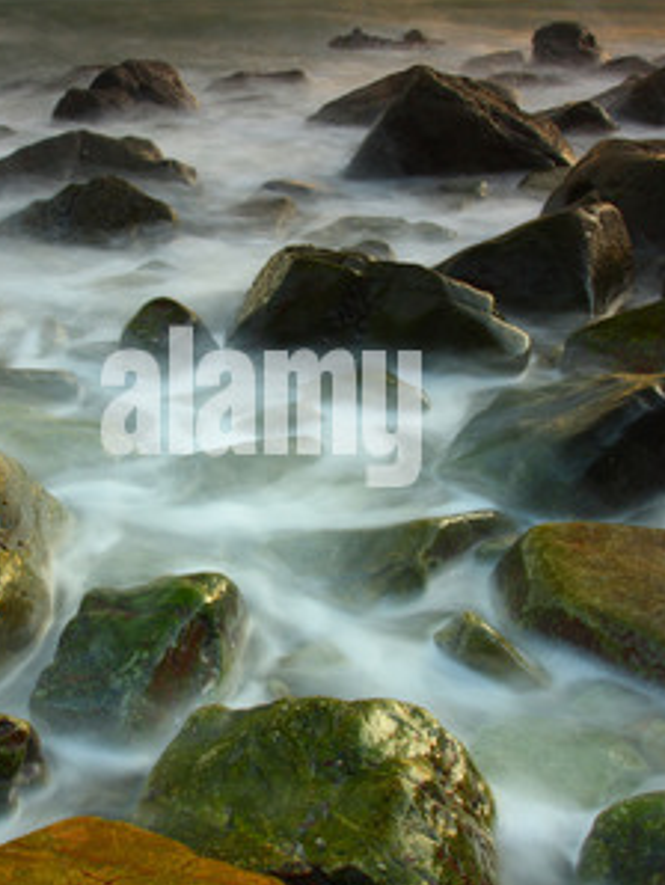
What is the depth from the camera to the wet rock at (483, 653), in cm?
342.8
